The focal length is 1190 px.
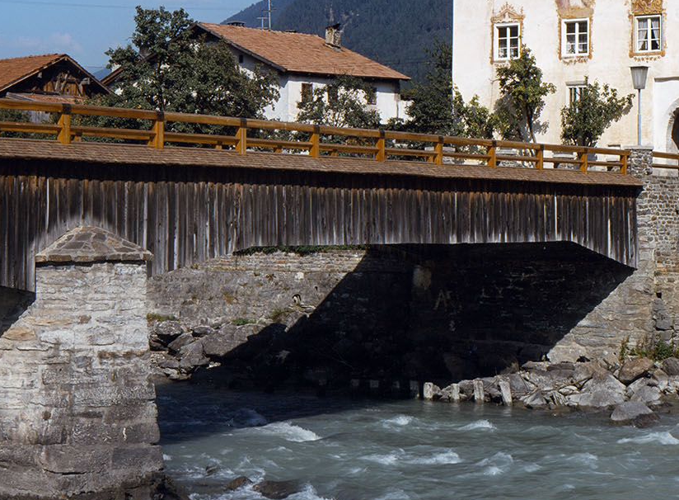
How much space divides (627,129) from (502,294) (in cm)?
1136

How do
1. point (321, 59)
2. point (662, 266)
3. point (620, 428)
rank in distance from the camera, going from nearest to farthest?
point (620, 428) < point (662, 266) < point (321, 59)

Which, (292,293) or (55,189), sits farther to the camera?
(292,293)

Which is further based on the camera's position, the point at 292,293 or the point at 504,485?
the point at 292,293

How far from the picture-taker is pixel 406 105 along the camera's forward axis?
216ft

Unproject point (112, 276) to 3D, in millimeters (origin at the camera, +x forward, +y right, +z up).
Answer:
(17206, -3293, -389)

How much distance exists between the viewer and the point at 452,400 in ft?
92.9

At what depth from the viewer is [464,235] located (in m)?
24.6

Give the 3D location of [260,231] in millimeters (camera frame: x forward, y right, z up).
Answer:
(20433, -1353, 319)

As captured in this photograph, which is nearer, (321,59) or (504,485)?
(504,485)

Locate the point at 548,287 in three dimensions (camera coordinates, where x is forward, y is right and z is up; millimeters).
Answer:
(30680, 5296, -938)

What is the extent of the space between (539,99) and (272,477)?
2373 centimetres

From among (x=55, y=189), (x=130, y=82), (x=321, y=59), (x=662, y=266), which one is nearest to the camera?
(x=55, y=189)

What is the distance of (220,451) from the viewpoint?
2196cm

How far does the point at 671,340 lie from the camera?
2974cm

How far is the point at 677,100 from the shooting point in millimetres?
39104

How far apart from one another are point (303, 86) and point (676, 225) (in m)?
27.0

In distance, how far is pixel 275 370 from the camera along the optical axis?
1196 inches

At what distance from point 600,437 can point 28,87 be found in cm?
3338

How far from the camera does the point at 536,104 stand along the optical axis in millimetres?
40716

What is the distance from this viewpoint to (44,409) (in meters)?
16.7

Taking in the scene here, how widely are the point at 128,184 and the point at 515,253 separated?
14812 millimetres

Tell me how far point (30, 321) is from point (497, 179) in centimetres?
1141
